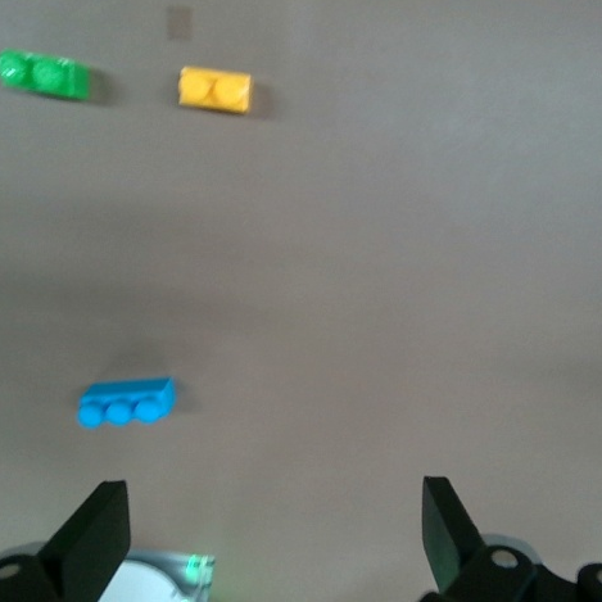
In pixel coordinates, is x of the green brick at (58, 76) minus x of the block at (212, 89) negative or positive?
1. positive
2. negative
2

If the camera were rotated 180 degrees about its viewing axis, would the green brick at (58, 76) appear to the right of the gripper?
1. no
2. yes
2

